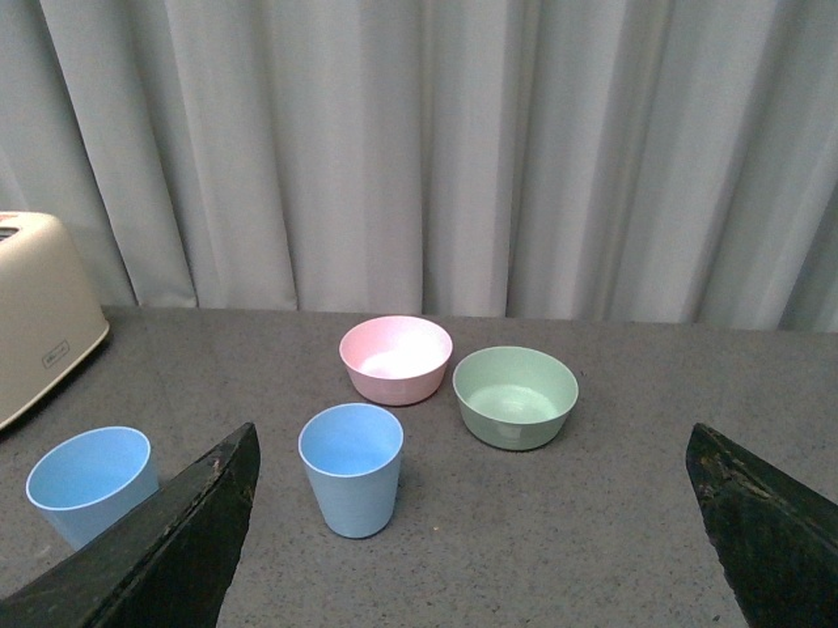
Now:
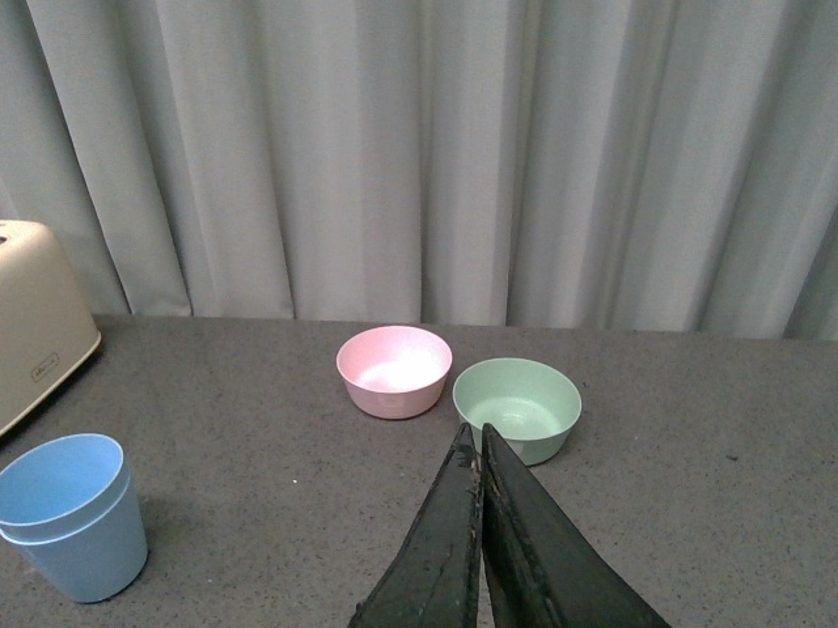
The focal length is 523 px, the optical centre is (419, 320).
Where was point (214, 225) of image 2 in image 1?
[219, 218]
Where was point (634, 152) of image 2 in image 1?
[631, 146]
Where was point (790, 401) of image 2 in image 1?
[783, 389]
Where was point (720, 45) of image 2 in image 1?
[715, 40]
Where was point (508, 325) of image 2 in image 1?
[508, 316]
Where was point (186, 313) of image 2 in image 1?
[192, 304]
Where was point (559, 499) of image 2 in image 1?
[556, 481]
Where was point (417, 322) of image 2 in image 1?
[418, 313]
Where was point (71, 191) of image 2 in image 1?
[80, 184]
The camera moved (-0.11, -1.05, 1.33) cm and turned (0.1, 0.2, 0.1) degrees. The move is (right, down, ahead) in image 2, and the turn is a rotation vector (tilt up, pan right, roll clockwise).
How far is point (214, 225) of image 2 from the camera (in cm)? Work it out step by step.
In image 1: (219, 218)
Lens distortion: small
Without the rotation = (219, 218) rotated by (-0.1, -0.2, -0.1) degrees = (217, 219)
Shift in y = 219 − 225 = -6 px, too small to triangulate
Depth by eye ≈ 62.4 cm
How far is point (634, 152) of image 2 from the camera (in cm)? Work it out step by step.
In image 1: (631, 146)
Lens distortion: small
Without the rotation = (631, 146) rotated by (-0.1, -0.2, -0.1) degrees = (628, 147)
Shift in x = 628 − 634 = -6 px, too small to triangulate
Depth by eye ≈ 61.0 cm
